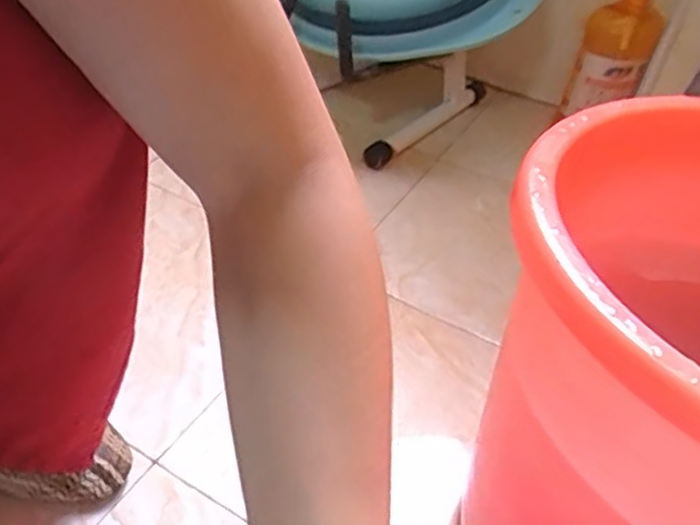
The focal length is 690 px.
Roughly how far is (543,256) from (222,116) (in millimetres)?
165

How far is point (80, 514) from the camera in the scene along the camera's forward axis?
503 mm

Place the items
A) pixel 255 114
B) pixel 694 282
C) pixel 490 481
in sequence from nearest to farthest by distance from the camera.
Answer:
pixel 255 114, pixel 490 481, pixel 694 282

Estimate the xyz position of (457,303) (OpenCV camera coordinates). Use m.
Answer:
(0.113, 0.043, 0.758)

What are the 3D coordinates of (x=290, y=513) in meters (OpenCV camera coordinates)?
(-0.023, 0.093, 0.258)

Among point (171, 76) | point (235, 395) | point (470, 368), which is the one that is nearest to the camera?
point (171, 76)

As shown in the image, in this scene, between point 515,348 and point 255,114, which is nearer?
point 255,114

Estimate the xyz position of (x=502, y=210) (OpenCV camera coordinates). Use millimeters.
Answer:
(191, -66, 894)

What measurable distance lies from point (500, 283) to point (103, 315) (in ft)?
1.681

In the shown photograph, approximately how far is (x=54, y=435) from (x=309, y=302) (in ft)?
0.859

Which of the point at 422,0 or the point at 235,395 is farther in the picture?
the point at 422,0

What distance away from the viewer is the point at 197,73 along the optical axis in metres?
0.223

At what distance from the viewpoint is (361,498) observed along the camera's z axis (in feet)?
0.840

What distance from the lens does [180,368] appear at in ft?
2.077

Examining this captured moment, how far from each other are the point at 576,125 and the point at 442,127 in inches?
24.04

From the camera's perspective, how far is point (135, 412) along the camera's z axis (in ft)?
1.891

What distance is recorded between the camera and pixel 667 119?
46.8 cm

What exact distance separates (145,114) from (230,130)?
3.1 centimetres

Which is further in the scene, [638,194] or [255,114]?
[638,194]

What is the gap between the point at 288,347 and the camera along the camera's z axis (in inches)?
10.27

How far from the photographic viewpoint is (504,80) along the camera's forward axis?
116.7 centimetres

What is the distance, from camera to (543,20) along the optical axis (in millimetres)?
1083

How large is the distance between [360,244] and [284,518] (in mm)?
108
